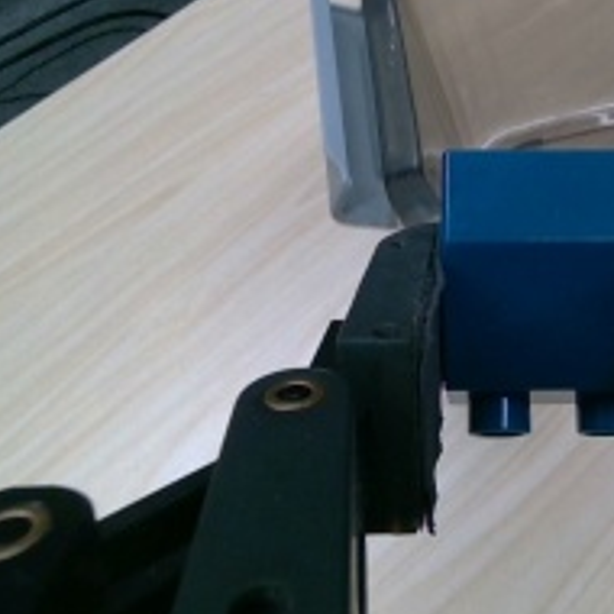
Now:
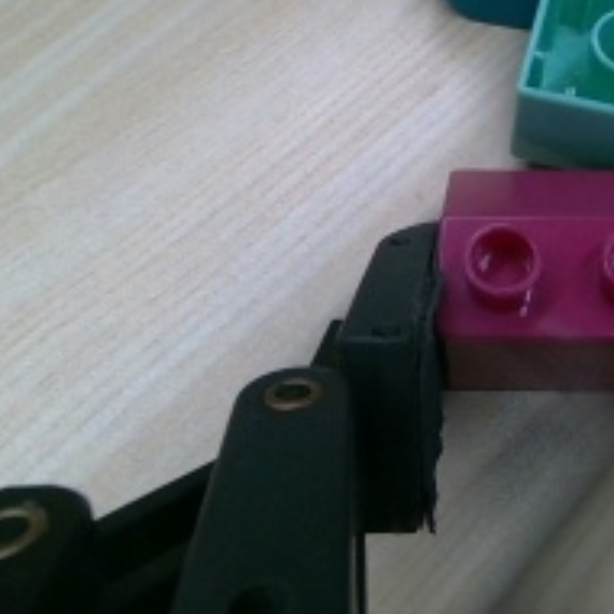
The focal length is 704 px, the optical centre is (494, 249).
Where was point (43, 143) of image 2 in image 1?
out of view
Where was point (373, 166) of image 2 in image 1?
out of view
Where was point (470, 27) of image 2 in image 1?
out of view
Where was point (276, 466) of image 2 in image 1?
on the gripper
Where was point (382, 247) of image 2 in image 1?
on the gripper
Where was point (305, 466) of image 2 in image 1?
on the gripper
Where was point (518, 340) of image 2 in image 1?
on the gripper
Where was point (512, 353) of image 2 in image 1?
on the gripper
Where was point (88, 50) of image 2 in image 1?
out of view
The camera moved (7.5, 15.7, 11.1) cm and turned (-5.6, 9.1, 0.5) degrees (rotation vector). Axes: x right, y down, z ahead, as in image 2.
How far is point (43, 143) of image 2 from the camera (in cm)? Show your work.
Match in image 1: out of view, so can't triangulate
Depth ≈ 12.5 cm
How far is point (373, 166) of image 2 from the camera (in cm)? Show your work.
Match in image 1: out of view, so can't triangulate
Depth ≈ 12.5 cm
